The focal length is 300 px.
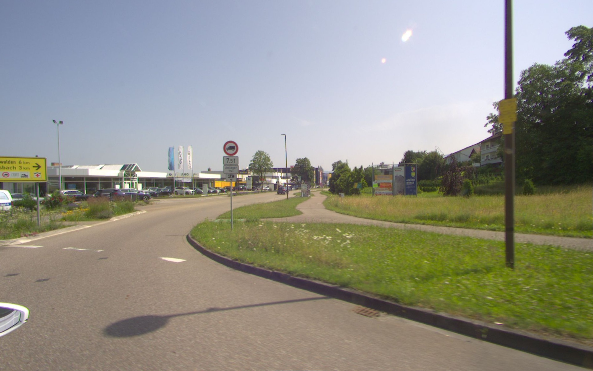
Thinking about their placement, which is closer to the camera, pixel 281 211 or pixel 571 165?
pixel 281 211

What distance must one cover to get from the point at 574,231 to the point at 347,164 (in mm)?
70561

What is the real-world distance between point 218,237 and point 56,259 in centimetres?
382

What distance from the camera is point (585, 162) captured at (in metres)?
33.8

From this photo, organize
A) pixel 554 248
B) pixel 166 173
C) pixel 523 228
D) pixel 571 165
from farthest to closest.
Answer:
pixel 166 173, pixel 571 165, pixel 523 228, pixel 554 248

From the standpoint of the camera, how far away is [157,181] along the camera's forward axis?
68.1 m

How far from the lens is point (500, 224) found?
1114cm

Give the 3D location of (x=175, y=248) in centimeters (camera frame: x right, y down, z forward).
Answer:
(-344, 154, 857)

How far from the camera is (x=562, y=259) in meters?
5.53

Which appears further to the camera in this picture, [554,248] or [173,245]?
[173,245]

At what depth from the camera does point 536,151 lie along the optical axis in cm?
3991

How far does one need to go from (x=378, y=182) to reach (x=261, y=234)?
33722 millimetres

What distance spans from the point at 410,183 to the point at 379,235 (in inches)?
1298

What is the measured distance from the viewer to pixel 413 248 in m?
6.98

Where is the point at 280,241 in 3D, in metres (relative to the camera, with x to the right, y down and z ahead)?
(-0.41, 1.21, 7.56)

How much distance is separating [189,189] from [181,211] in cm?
4036

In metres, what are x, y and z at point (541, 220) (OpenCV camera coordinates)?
(8.88, 1.03, 10.99)

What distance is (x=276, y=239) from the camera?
24.4 ft

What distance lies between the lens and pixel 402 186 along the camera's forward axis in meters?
39.8

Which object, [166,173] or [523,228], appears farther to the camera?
[166,173]

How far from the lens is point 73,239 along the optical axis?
1049cm

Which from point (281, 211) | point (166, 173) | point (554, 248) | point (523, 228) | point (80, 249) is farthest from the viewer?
point (166, 173)

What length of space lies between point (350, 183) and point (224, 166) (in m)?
37.7
